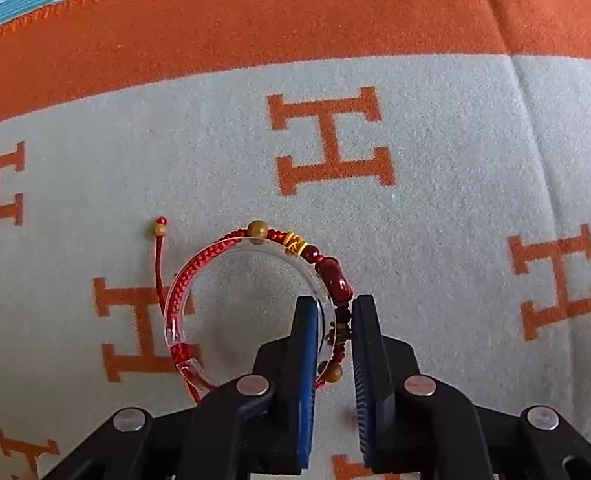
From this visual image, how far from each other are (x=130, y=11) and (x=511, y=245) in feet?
0.705

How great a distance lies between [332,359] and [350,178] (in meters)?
0.069

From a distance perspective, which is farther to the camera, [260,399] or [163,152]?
[163,152]

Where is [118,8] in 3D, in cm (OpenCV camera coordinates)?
(-9.8, -12.1, 17.2)

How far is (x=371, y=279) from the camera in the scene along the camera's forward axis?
147 millimetres

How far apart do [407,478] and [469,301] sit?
0.077 m

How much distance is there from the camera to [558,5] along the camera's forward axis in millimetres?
157

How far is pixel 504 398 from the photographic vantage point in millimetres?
137

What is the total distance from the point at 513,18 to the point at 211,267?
0.616 feet

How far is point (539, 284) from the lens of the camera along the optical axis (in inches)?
5.57

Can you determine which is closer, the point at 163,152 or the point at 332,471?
the point at 332,471

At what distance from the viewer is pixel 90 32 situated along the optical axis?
17.1cm

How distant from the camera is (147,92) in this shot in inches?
6.43

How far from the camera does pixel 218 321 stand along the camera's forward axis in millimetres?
149

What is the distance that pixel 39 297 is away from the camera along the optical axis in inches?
6.11

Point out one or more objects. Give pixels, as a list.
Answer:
- red bracelet (258, 281)

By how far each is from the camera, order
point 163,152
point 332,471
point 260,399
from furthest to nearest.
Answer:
point 163,152 → point 332,471 → point 260,399

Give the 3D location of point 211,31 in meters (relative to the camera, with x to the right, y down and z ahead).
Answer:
(-0.041, -0.096, 0.165)
